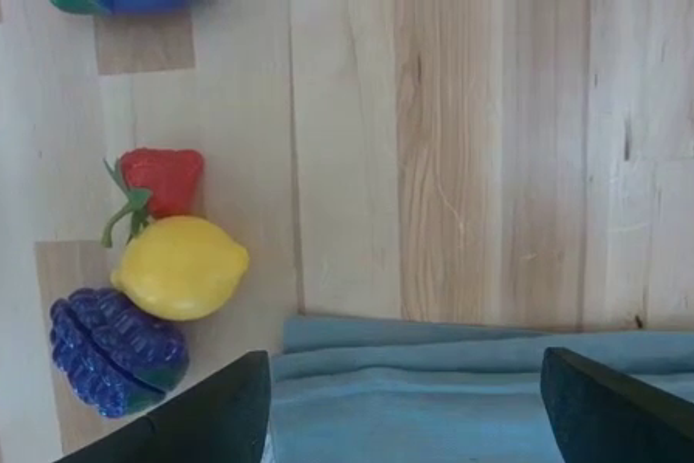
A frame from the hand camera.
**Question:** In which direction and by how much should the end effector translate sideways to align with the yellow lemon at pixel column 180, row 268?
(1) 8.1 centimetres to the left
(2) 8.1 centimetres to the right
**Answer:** (1)

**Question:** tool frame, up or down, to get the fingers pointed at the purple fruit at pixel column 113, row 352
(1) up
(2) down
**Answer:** (2)

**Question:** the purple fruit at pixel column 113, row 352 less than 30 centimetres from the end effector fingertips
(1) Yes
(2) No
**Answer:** (1)

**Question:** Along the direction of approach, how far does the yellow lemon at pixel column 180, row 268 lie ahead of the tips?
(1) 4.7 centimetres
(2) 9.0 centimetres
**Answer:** (2)

